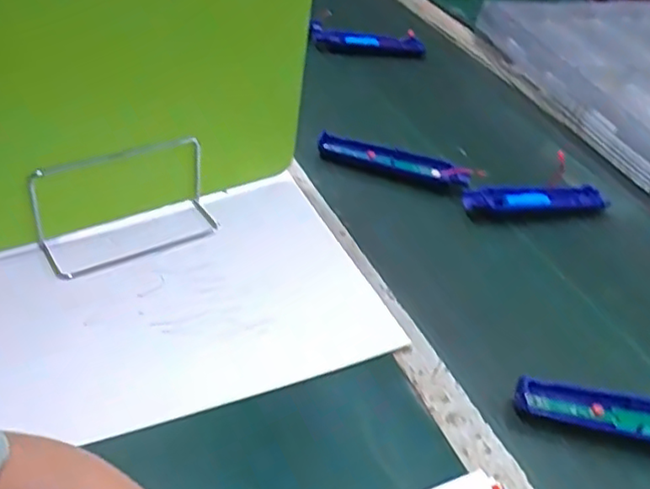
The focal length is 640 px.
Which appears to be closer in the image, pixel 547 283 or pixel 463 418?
pixel 463 418

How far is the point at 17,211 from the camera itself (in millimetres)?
501

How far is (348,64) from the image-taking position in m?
0.969

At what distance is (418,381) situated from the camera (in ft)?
1.648

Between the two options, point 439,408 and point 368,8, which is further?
point 368,8

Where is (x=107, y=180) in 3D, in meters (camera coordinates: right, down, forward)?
(-0.210, -0.062, 0.620)

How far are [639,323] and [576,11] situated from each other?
2.482ft

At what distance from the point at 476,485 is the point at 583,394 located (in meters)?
0.133

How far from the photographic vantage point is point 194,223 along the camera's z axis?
60.2 cm

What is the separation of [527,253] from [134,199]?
41.1 cm

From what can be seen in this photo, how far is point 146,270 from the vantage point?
22.31 inches

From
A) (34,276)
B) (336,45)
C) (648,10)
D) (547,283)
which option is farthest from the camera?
(648,10)

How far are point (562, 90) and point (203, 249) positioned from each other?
0.570m

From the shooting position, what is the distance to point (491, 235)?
685 mm

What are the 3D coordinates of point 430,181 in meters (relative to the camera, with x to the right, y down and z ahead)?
(0.118, -0.070, 0.720)

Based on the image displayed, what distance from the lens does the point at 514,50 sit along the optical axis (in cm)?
97.0

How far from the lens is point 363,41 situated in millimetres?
1001

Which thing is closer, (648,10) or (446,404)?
(446,404)

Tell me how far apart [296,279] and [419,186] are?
177 mm

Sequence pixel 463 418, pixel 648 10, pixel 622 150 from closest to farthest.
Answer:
pixel 463 418 < pixel 622 150 < pixel 648 10

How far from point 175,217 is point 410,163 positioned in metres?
0.271

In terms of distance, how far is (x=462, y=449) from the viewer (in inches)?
18.18

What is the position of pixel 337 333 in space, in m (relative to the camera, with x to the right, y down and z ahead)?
(0.013, 0.097, 0.702)
